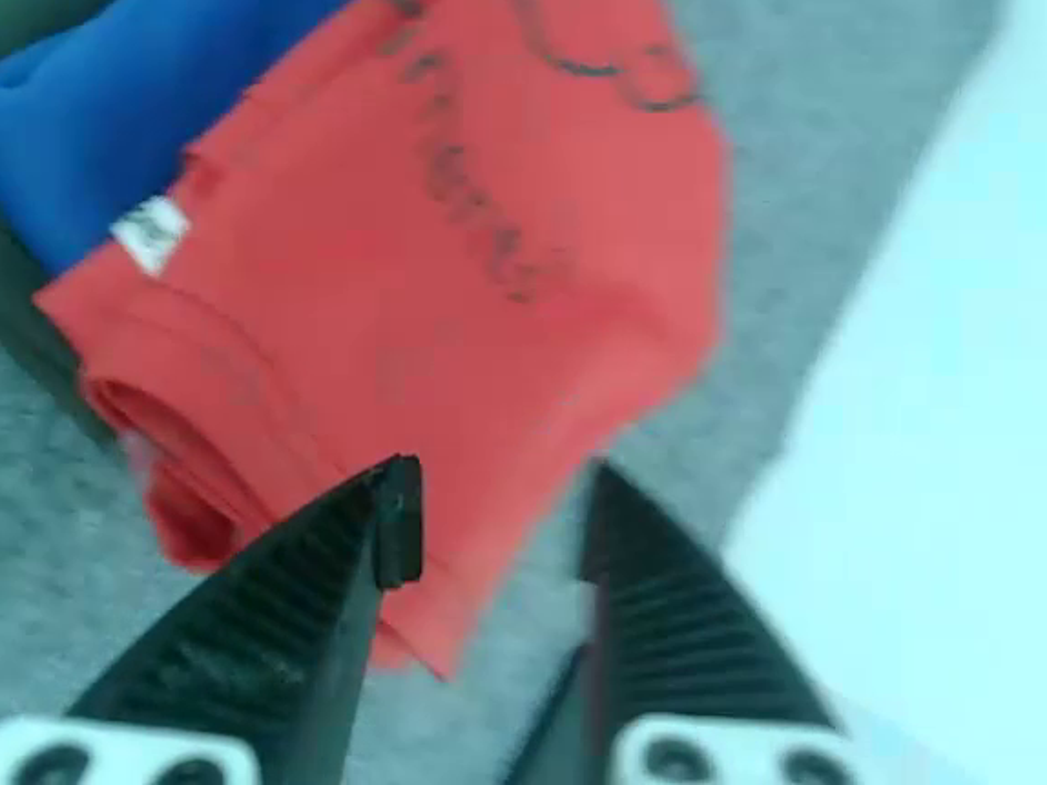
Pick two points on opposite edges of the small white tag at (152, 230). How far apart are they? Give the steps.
Real size ≈ 1.0 cm
Opposite edges: (135, 210), (172, 253)
Apparent size = √((172 - 135)² + (253 - 210)²) = 57 px
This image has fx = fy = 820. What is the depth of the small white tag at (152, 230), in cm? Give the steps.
Distance from the camera = focal length × real size / apparent size = 820 × 1.0 / 57 = 14.4 cm
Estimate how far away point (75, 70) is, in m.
0.138
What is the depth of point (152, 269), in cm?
14.5
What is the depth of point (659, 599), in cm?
9.9
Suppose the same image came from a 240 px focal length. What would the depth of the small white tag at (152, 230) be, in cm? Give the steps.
Distance from the camera = focal length × real size / apparent size = 240 × 1.0 / 57 = 4.2 cm
